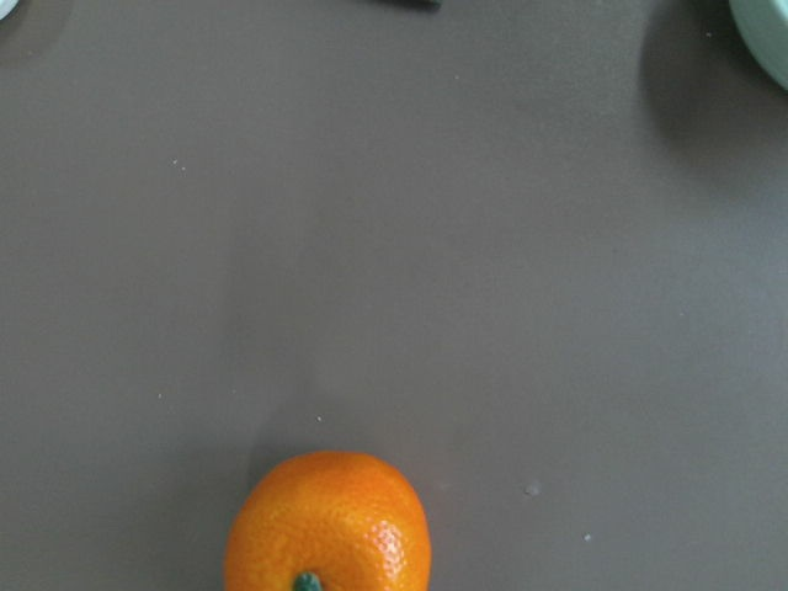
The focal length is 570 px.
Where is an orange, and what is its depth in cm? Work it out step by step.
Position in the image: (335, 522)
Edge pixels: (235, 520), (425, 520)
Size in pixels = 425 - 235 = 190 px
Actual size: about 6.6 cm
Distance = focal length * actual size / size in pixels = 570 * 6.6 / 190 = 19.8 cm
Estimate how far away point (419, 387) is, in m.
0.236
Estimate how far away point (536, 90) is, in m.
0.237
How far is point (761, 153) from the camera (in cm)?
22.8
